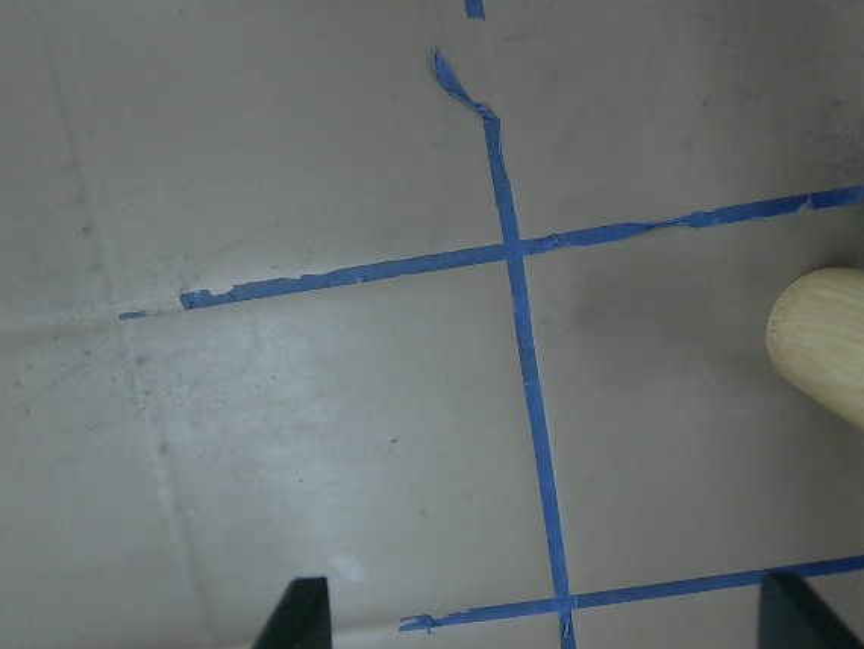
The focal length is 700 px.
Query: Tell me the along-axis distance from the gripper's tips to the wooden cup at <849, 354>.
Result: 17.4 centimeters
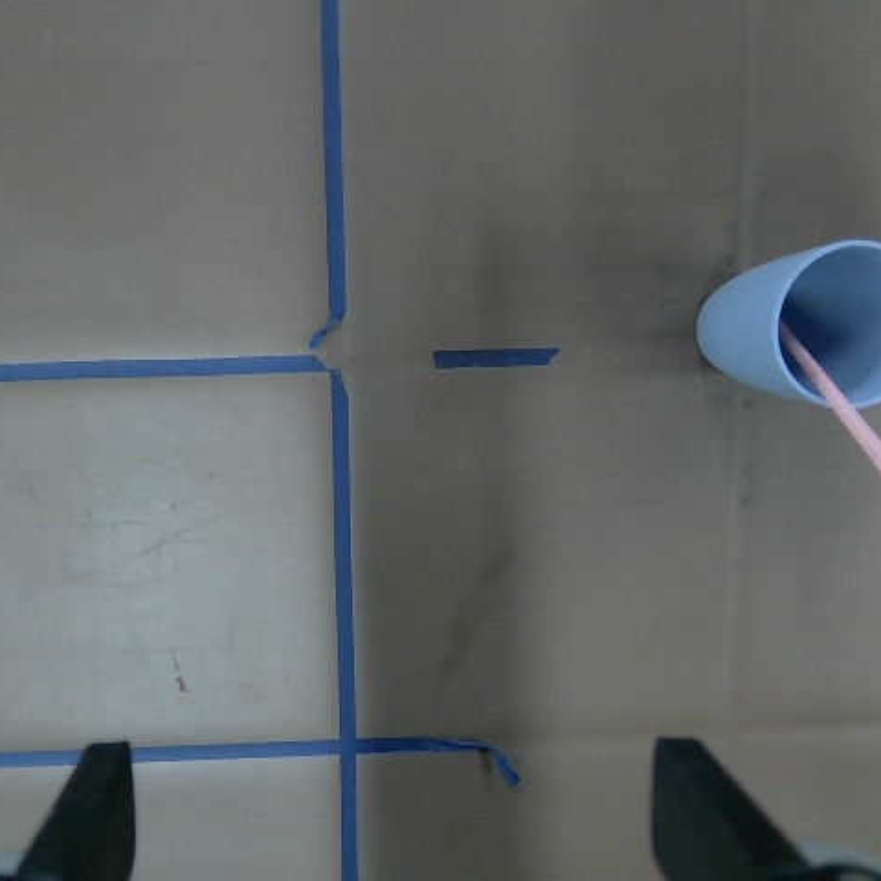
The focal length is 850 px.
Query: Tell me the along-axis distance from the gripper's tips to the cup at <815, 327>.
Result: 32.2 centimeters
